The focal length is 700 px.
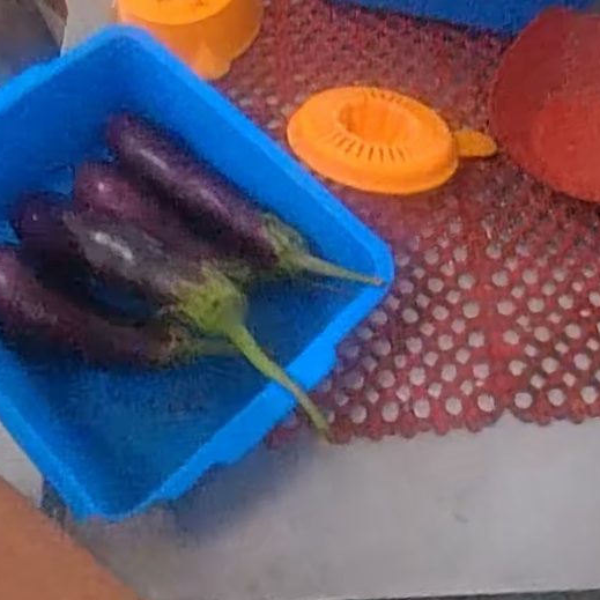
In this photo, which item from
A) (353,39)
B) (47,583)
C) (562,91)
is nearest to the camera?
(47,583)

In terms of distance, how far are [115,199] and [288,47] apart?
231 mm

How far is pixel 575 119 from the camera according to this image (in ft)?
1.825

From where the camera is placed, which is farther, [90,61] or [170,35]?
[170,35]

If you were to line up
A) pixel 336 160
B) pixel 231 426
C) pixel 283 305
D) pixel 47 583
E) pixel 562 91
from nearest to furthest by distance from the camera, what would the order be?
pixel 47 583 → pixel 231 426 → pixel 283 305 → pixel 336 160 → pixel 562 91

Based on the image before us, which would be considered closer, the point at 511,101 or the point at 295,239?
the point at 295,239

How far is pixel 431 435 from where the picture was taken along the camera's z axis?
1.642ft

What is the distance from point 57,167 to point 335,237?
9.05 inches

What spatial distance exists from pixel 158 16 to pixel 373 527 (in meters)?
0.455

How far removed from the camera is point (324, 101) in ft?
1.771

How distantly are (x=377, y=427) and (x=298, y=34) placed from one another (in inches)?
14.73

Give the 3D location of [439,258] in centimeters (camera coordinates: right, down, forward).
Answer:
(11.1, -3.3, 54.6)

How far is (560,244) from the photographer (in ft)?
1.771

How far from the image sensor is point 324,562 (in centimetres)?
48.3

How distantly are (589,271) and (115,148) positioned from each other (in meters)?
0.381

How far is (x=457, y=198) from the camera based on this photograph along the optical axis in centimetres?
56.2

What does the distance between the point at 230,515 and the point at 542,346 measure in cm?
25.3

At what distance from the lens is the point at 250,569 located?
1.584 ft

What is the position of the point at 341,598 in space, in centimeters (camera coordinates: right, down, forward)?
(2.8, 19.2, 47.2)

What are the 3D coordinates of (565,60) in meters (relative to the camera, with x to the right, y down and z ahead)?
(0.221, -0.199, 0.552)

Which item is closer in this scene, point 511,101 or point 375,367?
point 375,367

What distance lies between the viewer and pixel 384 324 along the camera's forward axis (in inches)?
20.99

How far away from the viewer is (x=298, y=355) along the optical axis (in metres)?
0.423
